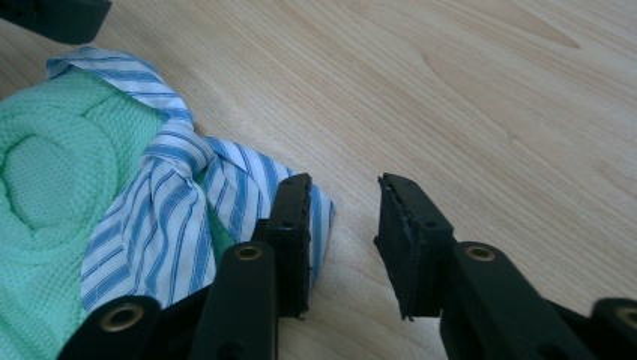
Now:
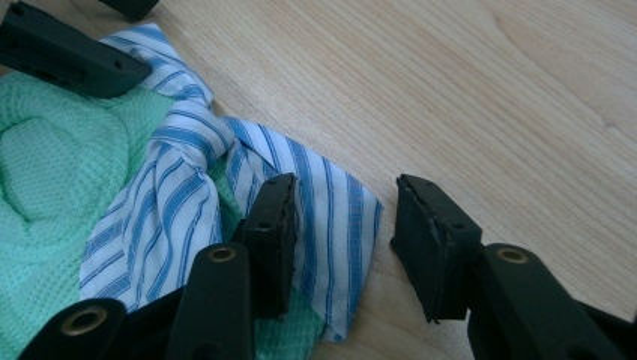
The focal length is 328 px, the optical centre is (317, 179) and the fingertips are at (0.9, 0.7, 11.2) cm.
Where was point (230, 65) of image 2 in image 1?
[209, 97]
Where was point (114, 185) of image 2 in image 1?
[108, 193]
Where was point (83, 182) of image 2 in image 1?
[80, 192]
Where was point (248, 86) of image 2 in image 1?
[223, 114]
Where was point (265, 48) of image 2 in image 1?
[237, 83]
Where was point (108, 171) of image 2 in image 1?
[102, 182]
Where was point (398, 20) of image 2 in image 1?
[346, 58]
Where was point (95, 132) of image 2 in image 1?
[87, 148]
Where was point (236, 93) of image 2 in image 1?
[213, 119]
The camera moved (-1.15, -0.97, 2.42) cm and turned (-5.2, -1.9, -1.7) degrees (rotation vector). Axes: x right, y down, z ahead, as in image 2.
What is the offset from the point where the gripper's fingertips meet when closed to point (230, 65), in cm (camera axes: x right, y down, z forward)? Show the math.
Match in image 1: (209, 97)
Lens distortion: small
Corrected for the turn = (209, 97) rotated by (5.2, 1.9, 1.7) degrees = (221, 62)
Shift in x = 221 - 230 = -9 px, too small to triangulate
Depth ≈ 13.6 cm
Right of the camera = (x - centre x) * depth / focal length = (230 - 317) * 13.6 / 328 = -3.6 cm
Down from the camera = (y - centre y) * depth / focal length = (65 - 179) * 13.6 / 328 = -4.7 cm
From the fingertips = (right, down, depth) - fingertips = (-3.6, -4.7, 13.6) - (0.9, 0.7, 11.2) = (-4.5, -5.4, 2.4) cm
Between the fingers? no
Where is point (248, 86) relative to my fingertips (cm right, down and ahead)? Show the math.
Match in image 1: (223, 114)
Lens distortion: small
Corrected for the turn = (223, 114) rotated by (5.2, 1.9, 1.7) degrees = (235, 80)
Shift in x = 235 - 248 = -13 px
Pixels from centre = 235 - 317 = -82 px
Depth = (focal length * move right - pixels from centre * move ahead) / shift = (328 * (-1.15) - (-82) * 2.42) / (-13) = (-377.2 - (-198.44)) / (-13) = -178.76 / (-13) = 13.8 cm
Right of the camera = (x - centre x) * depth / focal length = (248 - 317) * 13.8 / 328 = -2.9 cm
Down from the camera = (y - centre y) * depth / focal length = (86 - 179) * 13.8 / 328 = -3.9 cm
From the fingertips = (right, down, depth) - fingertips = (-2.9, -3.9, 13.8) - (0.9, 0.7, 11.2) = (-3.8, -4.6, 2.6) cm
Between the fingers? no
